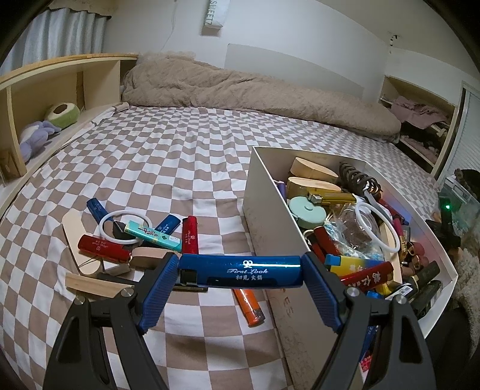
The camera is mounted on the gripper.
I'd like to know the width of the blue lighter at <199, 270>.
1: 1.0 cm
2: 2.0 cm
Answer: 2: 2.0 cm
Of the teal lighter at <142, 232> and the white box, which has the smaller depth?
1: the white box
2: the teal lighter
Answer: 1: the white box
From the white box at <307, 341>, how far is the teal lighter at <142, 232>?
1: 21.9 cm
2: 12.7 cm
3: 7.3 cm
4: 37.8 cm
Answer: 1: 21.9 cm
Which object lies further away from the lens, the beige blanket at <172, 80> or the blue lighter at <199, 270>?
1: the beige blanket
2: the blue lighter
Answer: 1: the beige blanket
